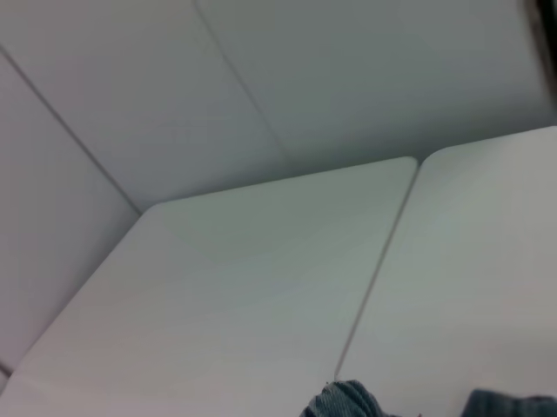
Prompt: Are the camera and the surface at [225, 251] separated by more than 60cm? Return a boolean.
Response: true

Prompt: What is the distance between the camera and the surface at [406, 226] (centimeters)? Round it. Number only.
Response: 63

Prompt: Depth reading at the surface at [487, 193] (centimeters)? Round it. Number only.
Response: 60

